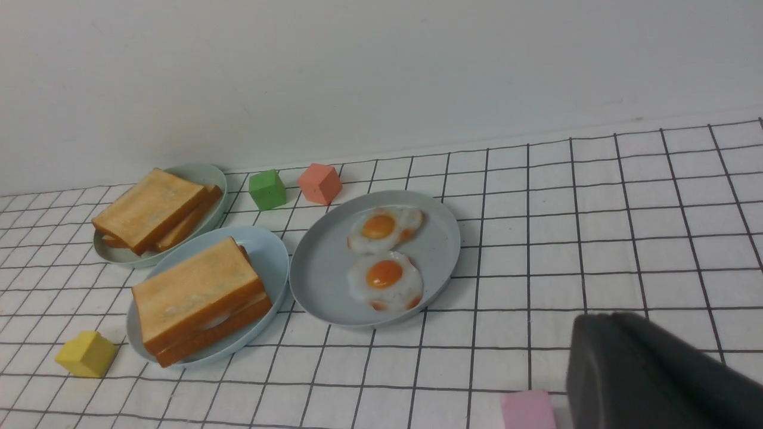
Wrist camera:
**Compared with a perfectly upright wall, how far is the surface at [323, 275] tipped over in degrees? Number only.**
88

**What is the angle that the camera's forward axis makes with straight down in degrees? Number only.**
48

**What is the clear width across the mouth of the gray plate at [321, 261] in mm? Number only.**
174

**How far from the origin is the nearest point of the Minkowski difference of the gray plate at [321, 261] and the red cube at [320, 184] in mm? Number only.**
38

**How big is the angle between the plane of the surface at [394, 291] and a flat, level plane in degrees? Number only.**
2

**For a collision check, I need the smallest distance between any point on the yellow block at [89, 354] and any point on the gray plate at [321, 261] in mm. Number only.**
202

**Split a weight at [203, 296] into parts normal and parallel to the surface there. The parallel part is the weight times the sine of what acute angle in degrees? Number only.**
12

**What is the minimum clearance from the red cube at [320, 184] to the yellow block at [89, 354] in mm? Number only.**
267

